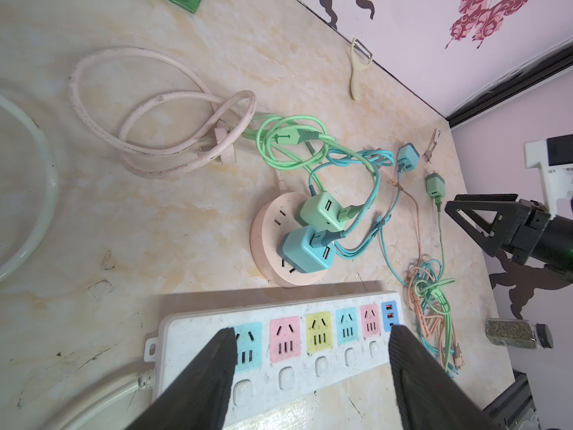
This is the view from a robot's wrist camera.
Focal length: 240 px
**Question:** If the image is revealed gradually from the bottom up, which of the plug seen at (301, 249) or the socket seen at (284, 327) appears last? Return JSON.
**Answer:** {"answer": "the plug"}

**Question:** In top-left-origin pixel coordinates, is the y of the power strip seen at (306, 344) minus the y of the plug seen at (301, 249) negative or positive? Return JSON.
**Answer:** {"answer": "positive"}

